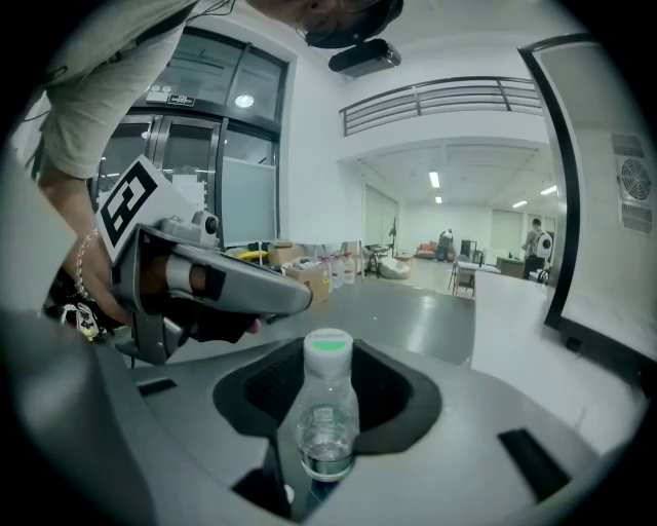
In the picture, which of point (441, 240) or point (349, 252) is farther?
point (441, 240)

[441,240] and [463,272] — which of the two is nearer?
[463,272]

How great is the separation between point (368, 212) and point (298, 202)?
8.720 ft

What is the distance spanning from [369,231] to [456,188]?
332.4 centimetres

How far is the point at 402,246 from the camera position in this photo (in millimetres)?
6964

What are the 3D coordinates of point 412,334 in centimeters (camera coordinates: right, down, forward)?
(74.6, 65.8, 126.5)

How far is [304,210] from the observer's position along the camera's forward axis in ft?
8.058

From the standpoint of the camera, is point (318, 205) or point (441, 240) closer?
point (318, 205)

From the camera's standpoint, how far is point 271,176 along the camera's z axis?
2204 mm

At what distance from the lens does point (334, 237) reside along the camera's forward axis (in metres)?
3.184

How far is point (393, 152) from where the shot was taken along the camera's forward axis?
8.399 feet

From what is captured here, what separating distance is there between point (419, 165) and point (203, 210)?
4410 millimetres

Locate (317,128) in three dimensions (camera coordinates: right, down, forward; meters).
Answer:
(-0.262, -2.501, 2.315)

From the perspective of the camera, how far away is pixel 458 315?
148.5 centimetres

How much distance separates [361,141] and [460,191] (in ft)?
13.713

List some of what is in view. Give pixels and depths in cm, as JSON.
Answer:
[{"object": "grey floor", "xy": [411, 308], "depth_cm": 176.1}]

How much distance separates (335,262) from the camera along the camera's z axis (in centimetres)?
243.0

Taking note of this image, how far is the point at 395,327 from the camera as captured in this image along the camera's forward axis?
1.405 meters
